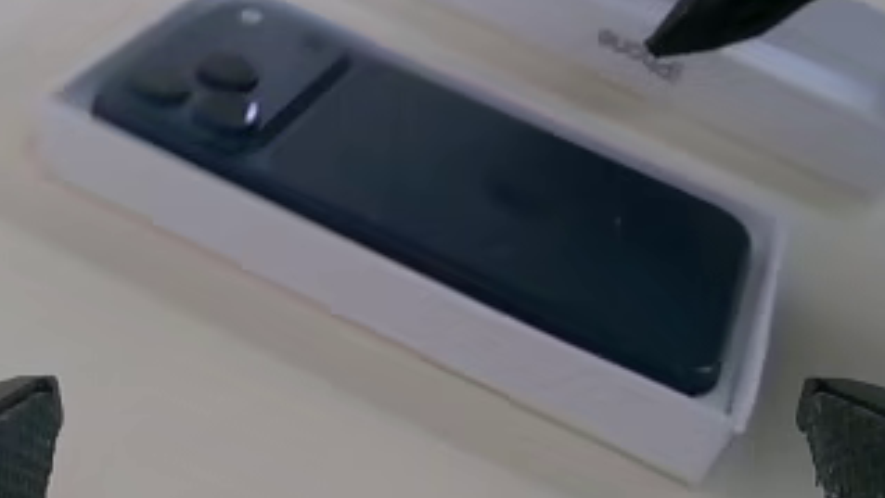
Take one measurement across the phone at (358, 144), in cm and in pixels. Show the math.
Physical size ≈ 15.4 cm
Opposite edges: (143, 46), (733, 315)
Size in pixels = √((733 − 143)² + (315 − 46)²) = 648 px
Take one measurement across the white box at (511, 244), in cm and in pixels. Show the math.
Physical size ≈ 16.9 cm
Opposite edges: (110, 56), (765, 363)
Size in pixels = √((765 − 110)² + (363 − 56)²) = 723 px
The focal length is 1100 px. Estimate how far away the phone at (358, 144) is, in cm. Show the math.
Distance = focal length × physical size ÷ size in pixels = 1100 × 15.4 ÷ 648 = 26.1 cm
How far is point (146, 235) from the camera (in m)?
0.261
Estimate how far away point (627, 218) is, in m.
0.264
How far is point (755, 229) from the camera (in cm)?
28.5
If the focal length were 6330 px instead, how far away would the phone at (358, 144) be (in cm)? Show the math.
Distance = focal length × physical size ÷ size in pixels = 6330 × 15.4 ÷ 648 = 150.4 cm
